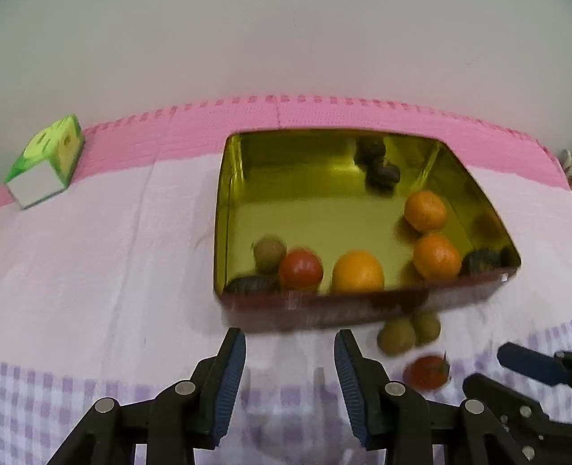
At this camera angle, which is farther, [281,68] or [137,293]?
[281,68]

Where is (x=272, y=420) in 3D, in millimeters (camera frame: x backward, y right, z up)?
(-144, -9, -117)

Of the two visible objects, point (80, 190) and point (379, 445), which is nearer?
point (379, 445)

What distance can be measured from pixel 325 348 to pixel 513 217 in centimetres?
30.1

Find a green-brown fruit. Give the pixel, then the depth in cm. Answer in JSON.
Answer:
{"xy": [269, 252], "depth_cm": 20.1}

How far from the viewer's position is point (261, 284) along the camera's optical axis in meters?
0.179

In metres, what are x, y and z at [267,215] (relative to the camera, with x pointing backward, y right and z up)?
(-0.251, -0.016, 0.015)

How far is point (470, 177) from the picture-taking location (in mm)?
231

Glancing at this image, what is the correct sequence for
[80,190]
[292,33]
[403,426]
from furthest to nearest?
[292,33], [80,190], [403,426]

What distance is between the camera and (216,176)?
0.286 metres

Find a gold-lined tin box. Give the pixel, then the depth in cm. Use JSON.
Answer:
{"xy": [220, 212], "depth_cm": 19.3}

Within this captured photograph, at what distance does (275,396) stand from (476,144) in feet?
1.552

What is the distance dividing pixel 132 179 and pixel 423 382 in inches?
13.68

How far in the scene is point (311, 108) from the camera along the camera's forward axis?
389mm

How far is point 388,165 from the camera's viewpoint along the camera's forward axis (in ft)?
0.894

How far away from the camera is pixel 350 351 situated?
0.098 metres

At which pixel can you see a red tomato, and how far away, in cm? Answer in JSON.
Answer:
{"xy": [427, 371], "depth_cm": 14.2}

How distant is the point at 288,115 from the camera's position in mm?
374

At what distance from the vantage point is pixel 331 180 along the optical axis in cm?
28.3

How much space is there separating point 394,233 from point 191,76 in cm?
37.6
